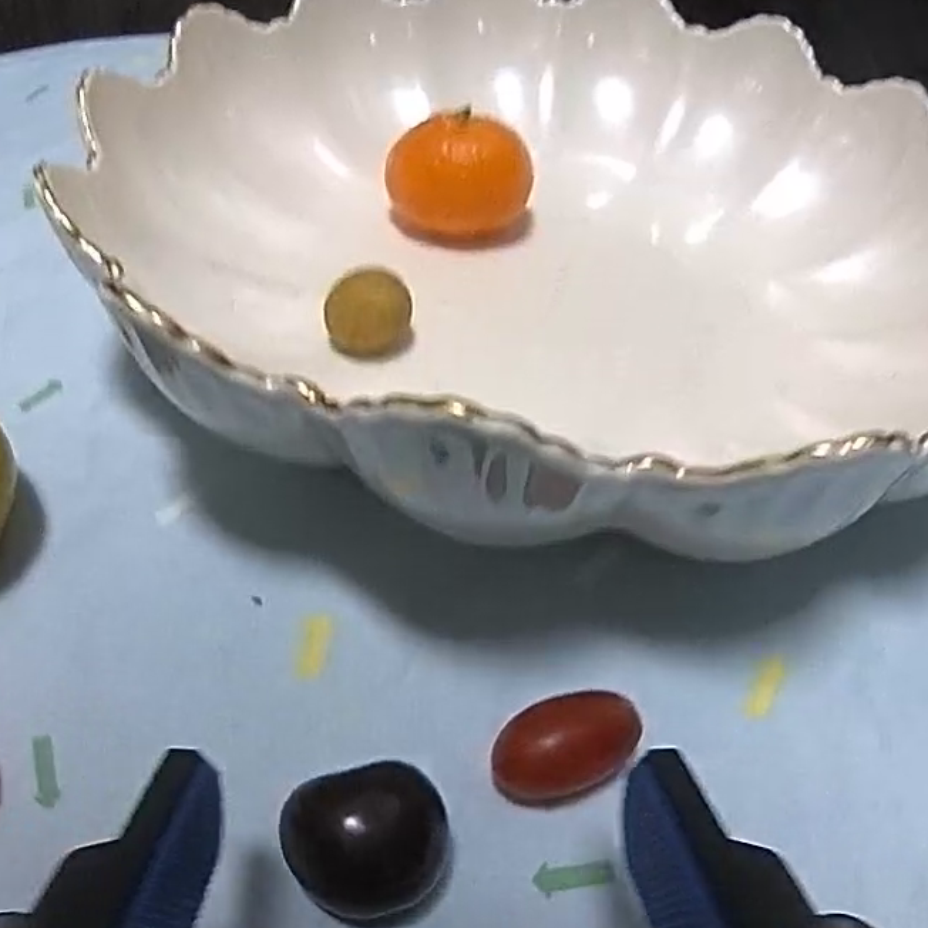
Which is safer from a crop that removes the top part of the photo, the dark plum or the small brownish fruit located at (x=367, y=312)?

the dark plum

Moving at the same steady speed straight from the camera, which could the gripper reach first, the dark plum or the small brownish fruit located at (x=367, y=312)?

the dark plum

